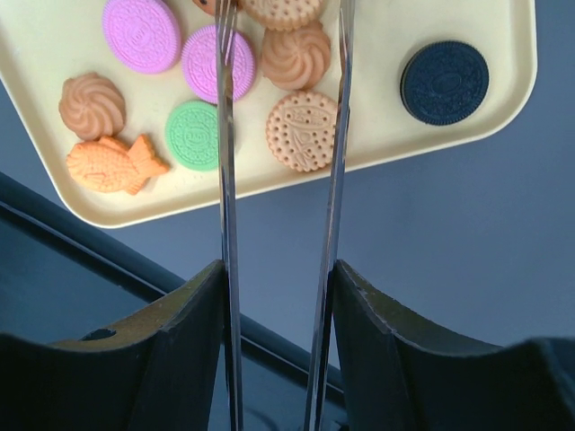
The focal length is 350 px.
> What's the depth of the dotted cookie at (303, 131) in this frame? Report lengths in cm. A rough figure will do. Tell me briefly.
The depth is 21 centimeters.
> gripper aperture needed for the dotted cookie at (303, 131)? Report lengths in cm. A rough figure will do. Tell me briefly.
Close to 4 centimeters.
